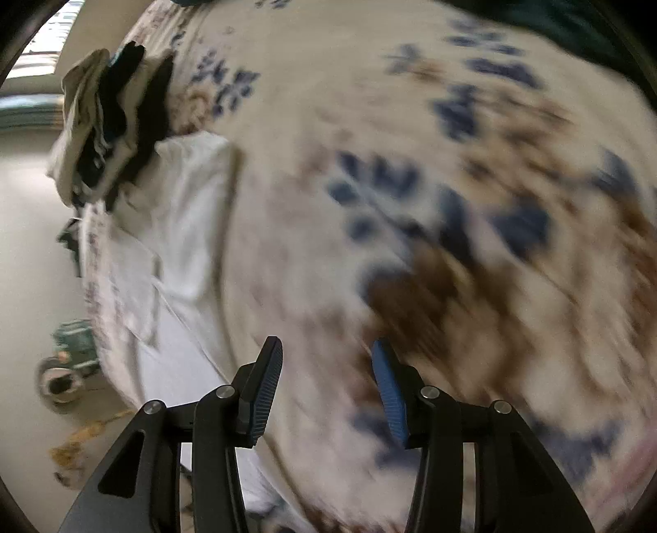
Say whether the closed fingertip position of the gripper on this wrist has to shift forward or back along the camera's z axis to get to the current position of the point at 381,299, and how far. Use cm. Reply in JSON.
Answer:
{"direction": "forward", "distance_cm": 5.7}

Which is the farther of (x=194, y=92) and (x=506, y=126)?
(x=194, y=92)

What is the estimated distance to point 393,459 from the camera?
19.3 cm

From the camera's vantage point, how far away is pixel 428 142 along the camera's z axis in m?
0.153

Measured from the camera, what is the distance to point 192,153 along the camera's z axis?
0.818 ft

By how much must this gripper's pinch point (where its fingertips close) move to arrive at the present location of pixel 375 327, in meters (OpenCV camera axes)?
(0.037, 0.003, 0.062)

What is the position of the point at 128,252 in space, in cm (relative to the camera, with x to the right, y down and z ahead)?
(-37.6, -4.7, 37.0)

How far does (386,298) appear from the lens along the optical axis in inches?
7.25

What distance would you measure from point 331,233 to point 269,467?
1.000ft

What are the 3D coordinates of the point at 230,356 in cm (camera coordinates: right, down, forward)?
(-10.9, 9.1, 26.4)

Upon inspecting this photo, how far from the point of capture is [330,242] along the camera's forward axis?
0.653 feet

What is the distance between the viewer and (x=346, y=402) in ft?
0.688

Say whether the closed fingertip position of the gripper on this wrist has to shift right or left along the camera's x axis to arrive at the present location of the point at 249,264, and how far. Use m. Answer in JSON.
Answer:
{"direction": "left", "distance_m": 0.076}

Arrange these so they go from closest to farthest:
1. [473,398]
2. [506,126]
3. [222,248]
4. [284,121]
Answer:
1. [506,126]
2. [473,398]
3. [284,121]
4. [222,248]

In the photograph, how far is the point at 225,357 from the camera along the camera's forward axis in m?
0.262

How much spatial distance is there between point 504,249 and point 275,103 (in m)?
0.240

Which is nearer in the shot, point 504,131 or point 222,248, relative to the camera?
point 504,131

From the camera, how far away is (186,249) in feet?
0.886

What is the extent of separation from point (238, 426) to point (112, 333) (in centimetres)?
69.2

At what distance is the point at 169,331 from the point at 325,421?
0.904 ft

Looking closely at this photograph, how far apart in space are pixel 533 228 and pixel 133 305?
58.8cm

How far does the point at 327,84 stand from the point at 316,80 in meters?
0.014

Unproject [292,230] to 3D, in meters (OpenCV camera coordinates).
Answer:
(-0.029, -0.040, 0.213)

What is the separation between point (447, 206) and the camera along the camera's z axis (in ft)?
0.511

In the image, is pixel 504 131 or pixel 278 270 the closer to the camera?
pixel 504 131

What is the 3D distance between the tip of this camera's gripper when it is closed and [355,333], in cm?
7.4

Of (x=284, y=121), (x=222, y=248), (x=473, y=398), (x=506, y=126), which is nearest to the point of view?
(x=506, y=126)
